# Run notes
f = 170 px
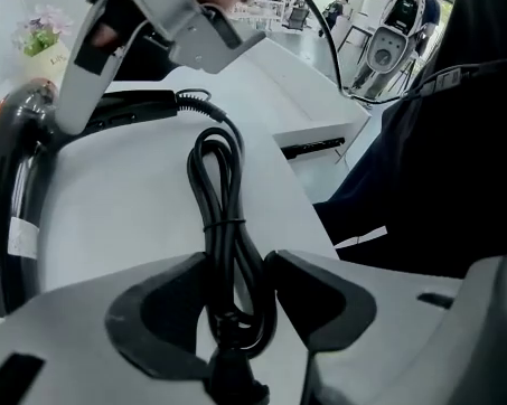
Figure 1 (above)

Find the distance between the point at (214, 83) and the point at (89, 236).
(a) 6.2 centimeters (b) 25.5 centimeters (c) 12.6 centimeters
b
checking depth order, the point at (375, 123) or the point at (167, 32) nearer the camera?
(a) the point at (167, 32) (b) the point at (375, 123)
a
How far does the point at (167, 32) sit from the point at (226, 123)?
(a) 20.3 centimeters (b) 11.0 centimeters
b
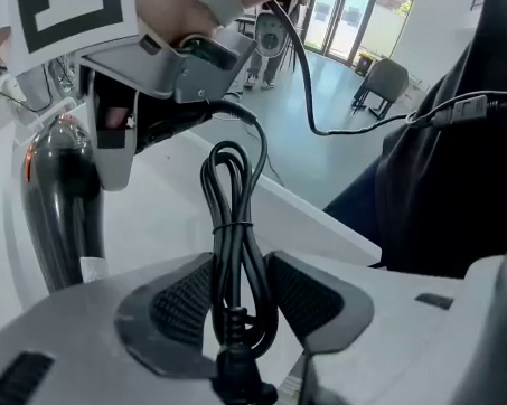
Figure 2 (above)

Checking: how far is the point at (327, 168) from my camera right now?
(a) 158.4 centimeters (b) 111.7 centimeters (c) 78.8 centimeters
a
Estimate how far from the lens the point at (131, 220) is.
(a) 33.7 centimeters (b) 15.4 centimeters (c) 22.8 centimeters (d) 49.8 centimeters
c
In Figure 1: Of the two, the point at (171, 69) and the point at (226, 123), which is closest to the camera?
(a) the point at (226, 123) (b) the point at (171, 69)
b
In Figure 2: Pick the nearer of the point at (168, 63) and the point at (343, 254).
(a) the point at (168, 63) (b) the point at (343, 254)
a
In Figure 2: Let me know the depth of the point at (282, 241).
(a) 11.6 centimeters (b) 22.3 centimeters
b
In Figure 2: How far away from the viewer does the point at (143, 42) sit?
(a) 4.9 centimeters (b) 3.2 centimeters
a
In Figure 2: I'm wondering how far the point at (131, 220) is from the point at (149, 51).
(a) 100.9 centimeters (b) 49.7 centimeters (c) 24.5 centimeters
c
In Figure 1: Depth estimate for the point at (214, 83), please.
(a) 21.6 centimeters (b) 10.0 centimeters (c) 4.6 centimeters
a
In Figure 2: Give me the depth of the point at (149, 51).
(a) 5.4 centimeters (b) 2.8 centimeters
a
